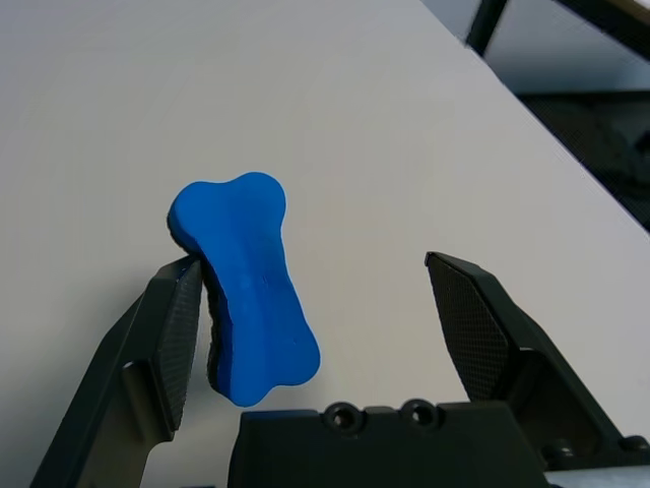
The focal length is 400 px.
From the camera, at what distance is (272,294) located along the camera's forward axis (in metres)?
0.132

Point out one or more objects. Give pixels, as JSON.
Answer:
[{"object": "eraser", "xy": [248, 289]}]

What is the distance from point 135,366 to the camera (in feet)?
0.244

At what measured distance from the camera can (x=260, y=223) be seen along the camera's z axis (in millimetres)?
133

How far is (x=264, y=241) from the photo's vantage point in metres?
0.133

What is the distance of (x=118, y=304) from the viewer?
0.658 ft

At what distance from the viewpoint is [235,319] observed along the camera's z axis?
0.124 m

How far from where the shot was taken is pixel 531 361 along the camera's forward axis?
8.2cm
